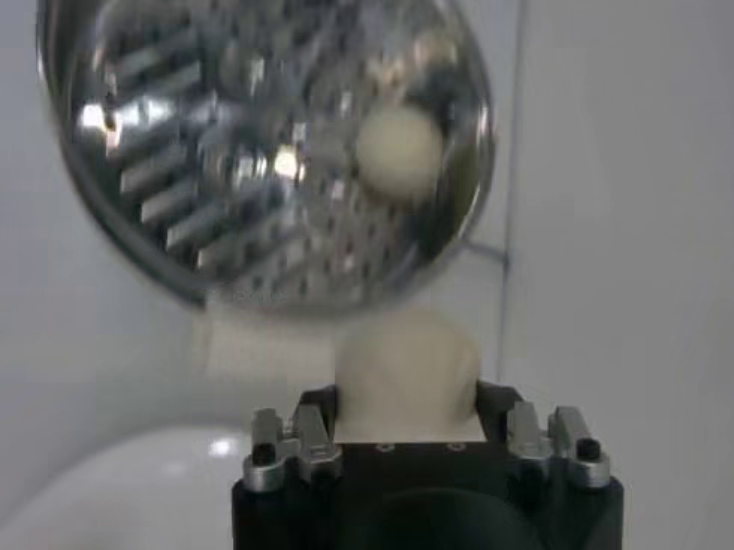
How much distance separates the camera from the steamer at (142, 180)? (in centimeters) 33.5 cm, roughly.
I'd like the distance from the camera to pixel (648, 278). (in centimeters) Maybe 61.1 cm.
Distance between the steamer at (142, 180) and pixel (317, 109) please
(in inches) roughly 5.6 in
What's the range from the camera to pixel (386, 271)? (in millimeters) Around 400 mm.
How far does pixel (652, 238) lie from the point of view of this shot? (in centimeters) That's 60.9 cm.
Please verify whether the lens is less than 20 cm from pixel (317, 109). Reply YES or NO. NO
